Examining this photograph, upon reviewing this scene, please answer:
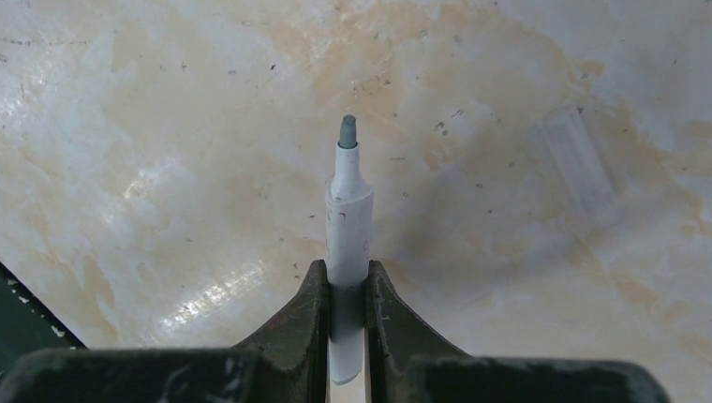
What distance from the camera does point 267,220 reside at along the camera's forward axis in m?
0.163

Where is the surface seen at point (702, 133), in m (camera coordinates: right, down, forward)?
(0.103, -0.020, 0.118)

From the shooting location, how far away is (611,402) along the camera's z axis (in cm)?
3.1

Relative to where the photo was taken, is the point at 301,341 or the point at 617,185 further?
the point at 617,185

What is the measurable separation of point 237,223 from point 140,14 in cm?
8.2

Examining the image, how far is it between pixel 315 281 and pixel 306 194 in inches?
1.84

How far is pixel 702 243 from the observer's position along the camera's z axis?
0.427ft

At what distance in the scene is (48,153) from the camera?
173mm

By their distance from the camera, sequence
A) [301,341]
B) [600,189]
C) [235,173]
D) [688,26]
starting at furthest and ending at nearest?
[235,173] → [600,189] → [688,26] → [301,341]

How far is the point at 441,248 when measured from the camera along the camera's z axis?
151 mm

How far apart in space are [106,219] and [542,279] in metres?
0.185

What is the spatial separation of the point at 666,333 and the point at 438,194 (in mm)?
100

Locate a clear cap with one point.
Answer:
(579, 163)

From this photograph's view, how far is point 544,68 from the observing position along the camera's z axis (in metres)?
0.121

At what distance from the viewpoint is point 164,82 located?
0.149m

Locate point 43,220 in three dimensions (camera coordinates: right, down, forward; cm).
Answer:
(-14.6, 0.9, 19.0)

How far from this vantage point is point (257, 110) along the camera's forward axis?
146mm

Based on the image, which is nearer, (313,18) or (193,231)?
(313,18)

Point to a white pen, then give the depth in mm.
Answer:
[348,219], 102 mm
